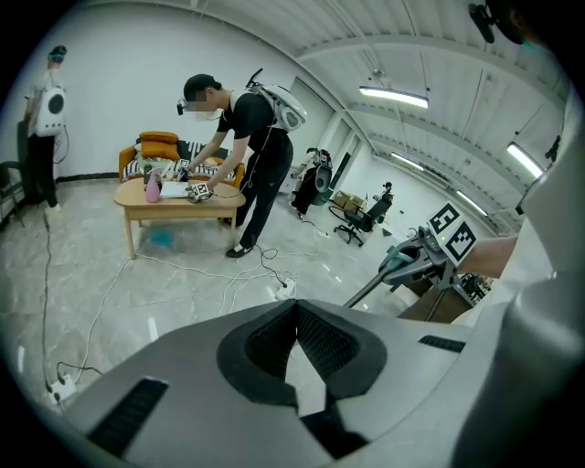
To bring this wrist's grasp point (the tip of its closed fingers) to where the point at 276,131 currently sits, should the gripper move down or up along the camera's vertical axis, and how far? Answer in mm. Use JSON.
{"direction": "up", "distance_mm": 778}

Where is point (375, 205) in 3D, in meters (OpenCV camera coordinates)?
(1.572, -0.536, 2.427)

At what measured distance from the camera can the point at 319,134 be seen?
10.608 feet

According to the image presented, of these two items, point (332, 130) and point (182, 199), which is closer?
point (182, 199)

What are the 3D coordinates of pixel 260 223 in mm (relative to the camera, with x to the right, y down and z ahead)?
(-279, -80, 1159)

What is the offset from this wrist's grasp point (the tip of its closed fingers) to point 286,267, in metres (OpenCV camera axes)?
(-0.077, 0.279, 1.200)

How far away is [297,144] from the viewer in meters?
3.056

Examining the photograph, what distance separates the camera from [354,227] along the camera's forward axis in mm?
2634

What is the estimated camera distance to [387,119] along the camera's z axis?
2.492m

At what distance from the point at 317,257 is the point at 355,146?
4.930m

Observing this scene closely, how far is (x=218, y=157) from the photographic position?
2015 mm

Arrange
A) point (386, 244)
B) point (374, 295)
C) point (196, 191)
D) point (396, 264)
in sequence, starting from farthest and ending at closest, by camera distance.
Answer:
point (386, 244), point (374, 295), point (196, 191), point (396, 264)

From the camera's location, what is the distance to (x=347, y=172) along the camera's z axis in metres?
4.872

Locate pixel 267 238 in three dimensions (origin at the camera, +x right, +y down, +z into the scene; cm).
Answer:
(-30.4, 6.0, 158.0)

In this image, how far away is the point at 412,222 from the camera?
13.527ft

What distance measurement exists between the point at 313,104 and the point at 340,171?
2800 millimetres

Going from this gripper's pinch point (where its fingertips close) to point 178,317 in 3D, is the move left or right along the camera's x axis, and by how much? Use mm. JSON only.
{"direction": "left", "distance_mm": 656}

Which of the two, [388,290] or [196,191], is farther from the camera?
[388,290]

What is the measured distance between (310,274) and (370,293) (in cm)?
83.3

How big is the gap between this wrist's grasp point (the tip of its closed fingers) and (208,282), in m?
0.995

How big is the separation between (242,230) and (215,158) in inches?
54.42

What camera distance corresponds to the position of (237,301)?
83.6 centimetres

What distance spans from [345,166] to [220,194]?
5175 mm

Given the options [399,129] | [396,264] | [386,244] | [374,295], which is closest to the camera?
[396,264]

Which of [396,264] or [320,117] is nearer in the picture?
[396,264]

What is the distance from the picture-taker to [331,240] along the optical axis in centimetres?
223.7

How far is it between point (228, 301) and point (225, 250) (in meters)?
0.484
